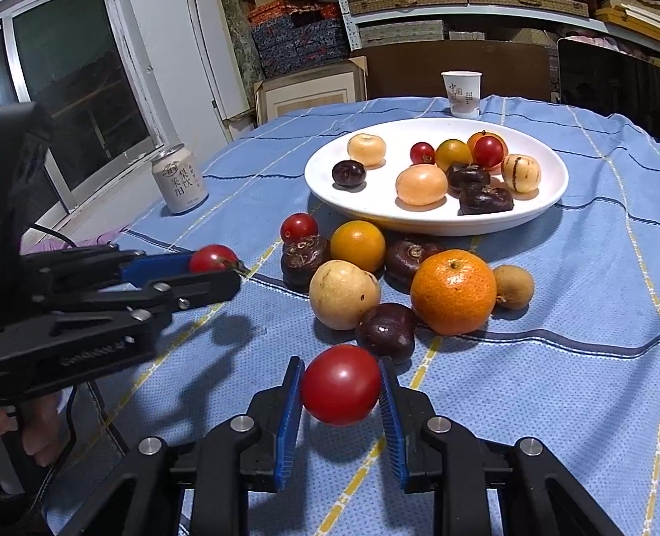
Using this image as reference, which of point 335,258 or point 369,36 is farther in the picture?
point 369,36

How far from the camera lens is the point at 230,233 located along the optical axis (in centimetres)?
31.4

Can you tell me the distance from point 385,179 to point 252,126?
5.283 feet

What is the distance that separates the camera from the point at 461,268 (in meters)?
0.145

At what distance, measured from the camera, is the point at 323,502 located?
0.352 ft

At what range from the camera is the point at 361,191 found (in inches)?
11.51

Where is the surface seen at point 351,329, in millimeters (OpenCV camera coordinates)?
(13, 36, 182)

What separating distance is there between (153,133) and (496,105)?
4.710 ft

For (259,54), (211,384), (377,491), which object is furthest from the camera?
(259,54)

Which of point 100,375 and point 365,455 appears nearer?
point 100,375

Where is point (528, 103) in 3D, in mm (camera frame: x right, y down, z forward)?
(420, -365, 497)

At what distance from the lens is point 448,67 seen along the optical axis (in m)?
1.058

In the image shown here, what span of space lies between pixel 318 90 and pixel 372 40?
36.9 cm

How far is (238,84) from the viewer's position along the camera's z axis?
4.805ft

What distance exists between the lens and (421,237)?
20.3cm

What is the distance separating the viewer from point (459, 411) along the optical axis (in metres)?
0.125

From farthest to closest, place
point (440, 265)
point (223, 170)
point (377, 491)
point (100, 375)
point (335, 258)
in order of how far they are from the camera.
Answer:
point (223, 170), point (335, 258), point (440, 265), point (377, 491), point (100, 375)

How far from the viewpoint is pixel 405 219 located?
193 mm

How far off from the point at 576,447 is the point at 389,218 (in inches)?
6.84

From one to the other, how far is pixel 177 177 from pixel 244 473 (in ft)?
1.329

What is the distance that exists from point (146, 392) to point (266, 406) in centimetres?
14.5

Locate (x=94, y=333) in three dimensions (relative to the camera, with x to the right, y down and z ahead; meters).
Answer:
(-0.079, 0.020, 0.080)

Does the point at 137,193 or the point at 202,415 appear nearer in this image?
the point at 202,415
